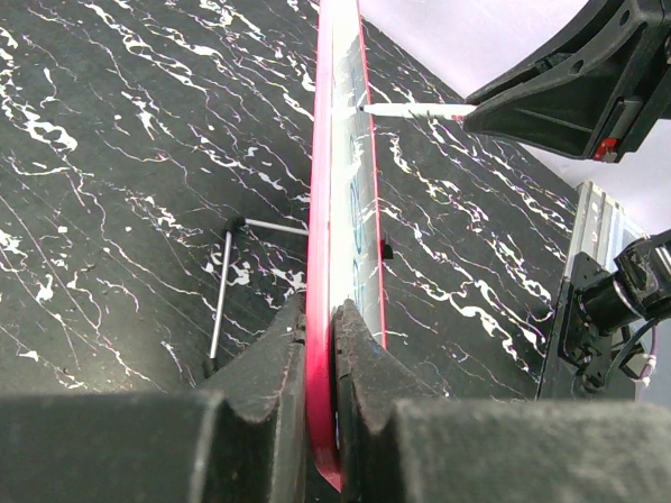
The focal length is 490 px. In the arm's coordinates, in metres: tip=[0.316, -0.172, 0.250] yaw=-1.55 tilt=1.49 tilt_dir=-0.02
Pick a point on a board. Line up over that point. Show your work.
Board: pixel (342, 201)
Where the gripper would land: (321, 307)
Error right in the image ≈ -0.001 m
Error up in the image ≈ 0.027 m
Image right, in the arm's axes = (cos(yaw), sin(yaw)) = (cos(-1.55), sin(-1.55)) = (0.021, -1.000)
Image up, in the arm's axes = (-sin(yaw), cos(yaw)) = (1.000, 0.021)
Move = error right · image right + error up · image up = -0.001 · (0.021, -1.000) + 0.027 · (1.000, 0.021) = (0.027, 0.002) m
New position = tip + move = (0.316, -0.172) + (0.027, 0.002) = (0.343, -0.170) m
Length of the move = √(0.027² + 0.002²) = 0.027 m
Already lined up (within 0.02 m)? 0.027 ≥ 0.02, so no
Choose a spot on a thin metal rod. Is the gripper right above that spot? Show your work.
Thin metal rod: pixel (220, 301)
Where the gripper would land: (321, 307)
Error right in the image ≈ 0.021 m (measured in the arm's xy plane; from this camera angle, the point appears left of the landing spot)
Error up in the image ≈ 0.122 m
Image right, in the arm's axes = (cos(yaw), sin(yaw)) = (cos(-1.55), sin(-1.55)) = (0.021, -1.000)
Image up, in the arm's axes = (-sin(yaw), cos(yaw)) = (1.000, 0.021)
Move = error right · image right + error up · image up = 0.021 · (0.021, -1.000) + 0.122 · (1.000, 0.021) = (0.122, -0.018) m
New position = tip + move = (0.316, -0.172) + (0.122, -0.018) = (0.438, -0.190) m
Length of the move = √(0.122² + (-0.018)²) = 0.123 m
Lined up (within 0.02 m)? 0.123 ≥ 0.02, so no
